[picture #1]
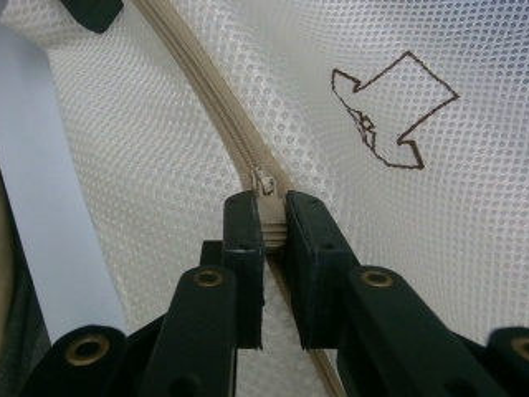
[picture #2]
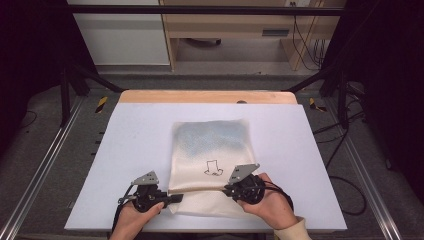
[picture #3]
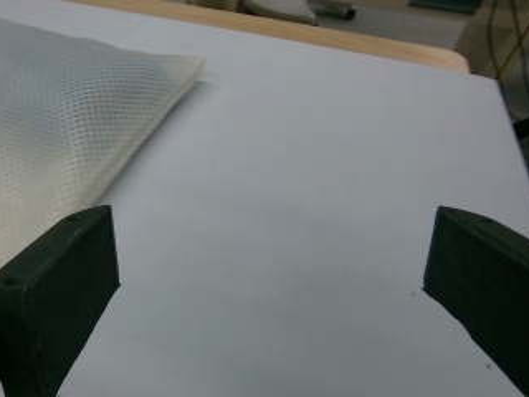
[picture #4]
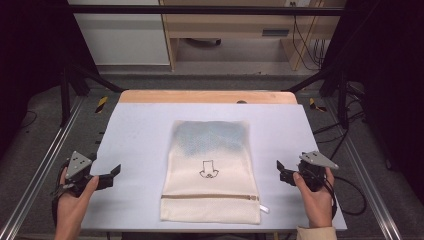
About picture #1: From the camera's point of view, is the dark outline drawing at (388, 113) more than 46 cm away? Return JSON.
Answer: {"value": false}
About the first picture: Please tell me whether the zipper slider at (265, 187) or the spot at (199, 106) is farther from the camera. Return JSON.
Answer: {"value": "spot at (199, 106)"}
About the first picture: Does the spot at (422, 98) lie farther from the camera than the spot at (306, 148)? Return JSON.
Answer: {"value": true}
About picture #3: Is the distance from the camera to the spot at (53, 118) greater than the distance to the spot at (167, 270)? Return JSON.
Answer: {"value": true}
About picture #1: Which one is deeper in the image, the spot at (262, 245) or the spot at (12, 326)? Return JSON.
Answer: {"value": "spot at (12, 326)"}
